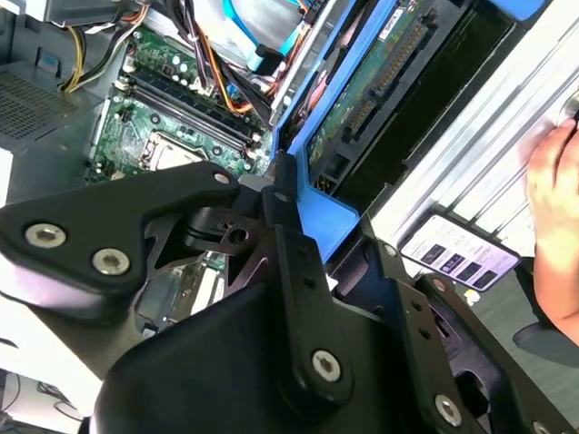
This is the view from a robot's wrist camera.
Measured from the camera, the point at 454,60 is 11 centimetres away.
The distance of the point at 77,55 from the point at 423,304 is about 38 centimetres.
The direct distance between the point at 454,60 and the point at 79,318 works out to 12 centimetres.
